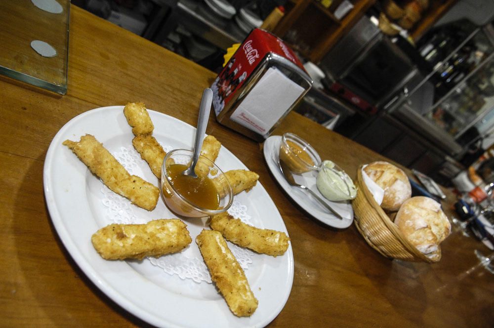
What's the grasp width for the breaded fried stick at (141, 239)?
=> 3.0 cm.
What's the grasp width for the napkin dispenser at (259, 86)?
=> 11.2 cm.
Compare the real-world size of the white paper doily at (190, 253) and the breaded fried stick at (141, 239). Which is larger?
=> The white paper doily.
how big is the small white saucer at (303, 194) lengthwise
=> 16.3 cm.
Which is nearer in depth, the breaded fried stick at (141, 239) or the small white saucer at (303, 194)?
=> The breaded fried stick.
